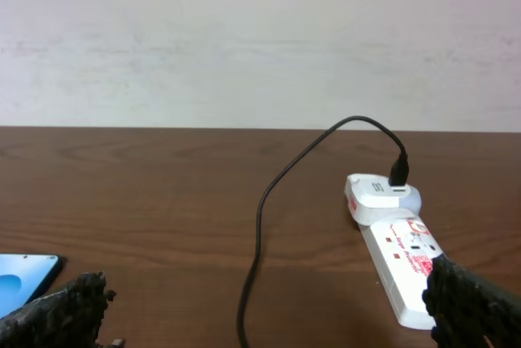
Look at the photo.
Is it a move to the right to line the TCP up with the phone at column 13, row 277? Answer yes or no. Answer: No
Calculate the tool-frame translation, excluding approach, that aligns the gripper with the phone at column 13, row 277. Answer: Left: 0.222 m, then down: 0.133 m
